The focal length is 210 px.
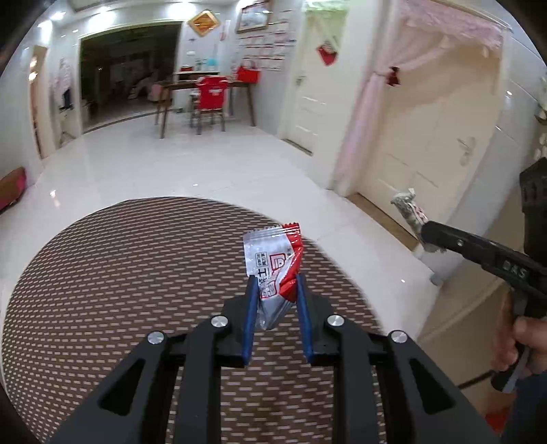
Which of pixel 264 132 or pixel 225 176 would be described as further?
pixel 264 132

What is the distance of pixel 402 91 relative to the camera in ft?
4.004

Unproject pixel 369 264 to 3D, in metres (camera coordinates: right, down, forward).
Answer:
(0.623, 0.232, 1.295)

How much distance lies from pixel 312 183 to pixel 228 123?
81.29 inches

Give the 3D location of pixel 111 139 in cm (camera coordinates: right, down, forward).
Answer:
(-244.4, -134.0, 221.9)

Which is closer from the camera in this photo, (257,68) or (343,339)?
(343,339)

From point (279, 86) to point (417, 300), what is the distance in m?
2.876

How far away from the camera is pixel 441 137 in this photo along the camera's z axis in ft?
3.749

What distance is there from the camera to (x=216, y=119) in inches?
119.26

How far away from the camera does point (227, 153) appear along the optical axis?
2.165m

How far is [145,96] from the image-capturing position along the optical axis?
143.68 inches

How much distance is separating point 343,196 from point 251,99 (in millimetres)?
2261

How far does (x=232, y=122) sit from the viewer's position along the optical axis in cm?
315.7

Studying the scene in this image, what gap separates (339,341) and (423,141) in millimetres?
1855

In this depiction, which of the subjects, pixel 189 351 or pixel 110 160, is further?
pixel 110 160

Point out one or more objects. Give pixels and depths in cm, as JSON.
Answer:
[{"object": "pink curtain", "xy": [362, 130], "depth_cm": 143.9}, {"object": "round brown dotted table", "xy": [120, 273], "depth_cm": 20.6}, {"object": "red-covered chair", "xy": [212, 99], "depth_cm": 226.2}]

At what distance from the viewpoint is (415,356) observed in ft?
0.165

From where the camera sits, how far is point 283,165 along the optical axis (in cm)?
215.5
